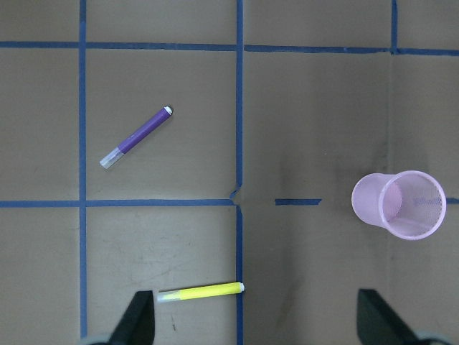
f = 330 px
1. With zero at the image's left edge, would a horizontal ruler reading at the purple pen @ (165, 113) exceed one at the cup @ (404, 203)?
no
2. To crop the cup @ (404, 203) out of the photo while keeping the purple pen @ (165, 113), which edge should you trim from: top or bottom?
bottom
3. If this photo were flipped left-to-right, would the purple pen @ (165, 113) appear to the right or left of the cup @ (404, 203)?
right
